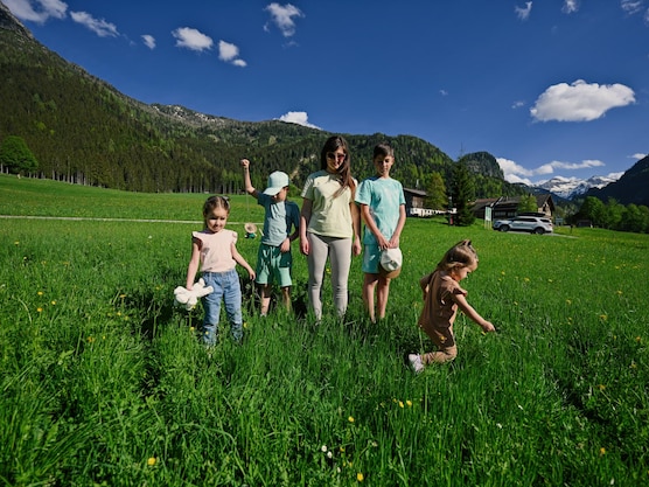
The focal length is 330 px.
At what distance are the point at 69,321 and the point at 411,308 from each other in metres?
3.91

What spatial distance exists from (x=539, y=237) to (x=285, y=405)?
28.9m

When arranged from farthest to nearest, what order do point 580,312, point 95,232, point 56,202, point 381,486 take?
point 56,202
point 95,232
point 580,312
point 381,486

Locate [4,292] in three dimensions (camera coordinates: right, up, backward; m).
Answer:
(-3.45, -0.53, -3.59)

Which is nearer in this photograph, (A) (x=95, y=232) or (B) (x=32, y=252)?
(B) (x=32, y=252)

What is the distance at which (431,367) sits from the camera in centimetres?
286

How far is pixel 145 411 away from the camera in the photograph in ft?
6.63

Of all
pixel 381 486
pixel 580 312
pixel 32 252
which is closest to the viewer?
pixel 381 486

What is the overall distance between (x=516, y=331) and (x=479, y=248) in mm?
12304

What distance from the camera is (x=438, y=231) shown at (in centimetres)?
2526

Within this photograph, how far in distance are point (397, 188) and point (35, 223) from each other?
64.2ft

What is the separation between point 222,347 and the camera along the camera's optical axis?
117 inches

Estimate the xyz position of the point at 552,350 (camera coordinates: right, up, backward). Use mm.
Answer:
(2349, -1105, -3368)

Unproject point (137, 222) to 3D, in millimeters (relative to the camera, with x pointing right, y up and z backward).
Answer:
(-12849, 1442, -22801)

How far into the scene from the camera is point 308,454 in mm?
1985

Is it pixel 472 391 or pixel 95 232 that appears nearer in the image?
pixel 472 391

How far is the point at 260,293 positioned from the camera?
5.03 metres

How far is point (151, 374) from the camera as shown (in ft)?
9.00

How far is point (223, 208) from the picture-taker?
11.8 ft

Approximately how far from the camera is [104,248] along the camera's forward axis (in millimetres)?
8698

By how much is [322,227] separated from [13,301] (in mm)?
3343

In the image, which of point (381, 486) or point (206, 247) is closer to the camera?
point (381, 486)

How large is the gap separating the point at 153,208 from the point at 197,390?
1688 inches
